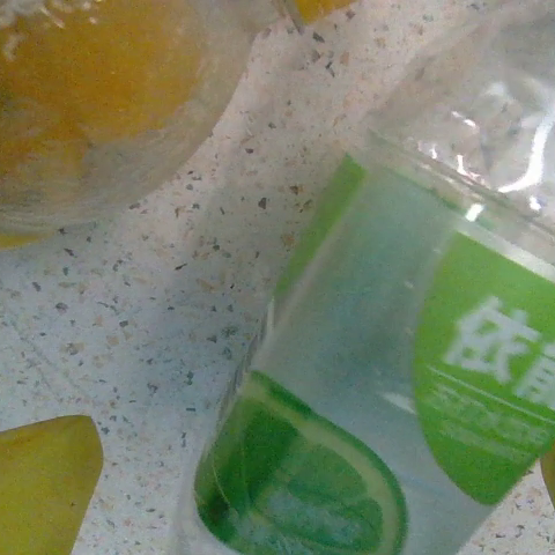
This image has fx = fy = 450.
After spinning the image a half circle, would the green-label bottle at <406, 393> lie right or left of centre?
Answer:
Left
Within the frame, could more equal-width items be lined up side by side to the left of the green-label bottle at <406, 393> than to its right?
Answer:
Yes
To centre the orange bottle at <81, 104> in the frame, would a left or right pan of the camera help?
Answer:
Left
